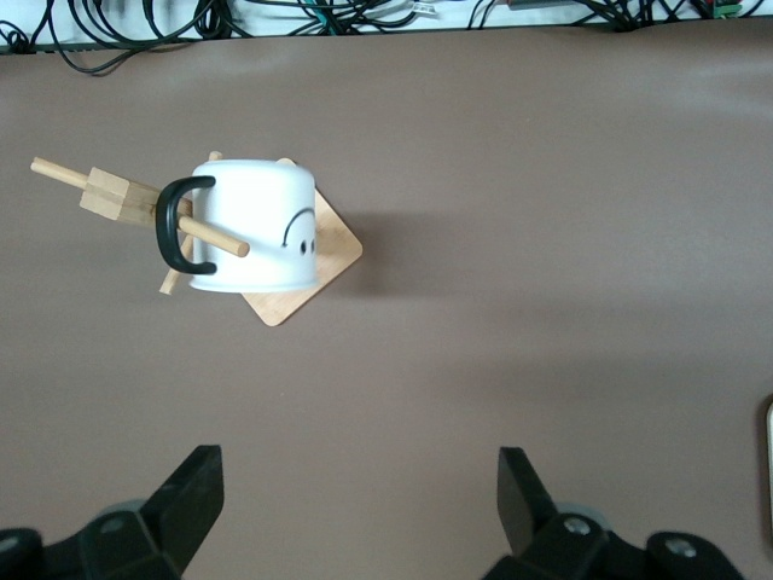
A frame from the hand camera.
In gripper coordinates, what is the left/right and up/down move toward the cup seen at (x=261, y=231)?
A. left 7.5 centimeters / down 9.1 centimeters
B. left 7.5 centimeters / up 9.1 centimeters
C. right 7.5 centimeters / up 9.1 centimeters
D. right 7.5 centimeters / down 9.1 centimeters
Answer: B. left 7.5 centimeters / up 9.1 centimeters
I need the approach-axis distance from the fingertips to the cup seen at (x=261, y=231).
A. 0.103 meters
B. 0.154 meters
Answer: B. 0.154 meters
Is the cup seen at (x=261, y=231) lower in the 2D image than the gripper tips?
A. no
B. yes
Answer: A. no
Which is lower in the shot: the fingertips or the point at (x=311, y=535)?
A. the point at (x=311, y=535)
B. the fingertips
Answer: A. the point at (x=311, y=535)
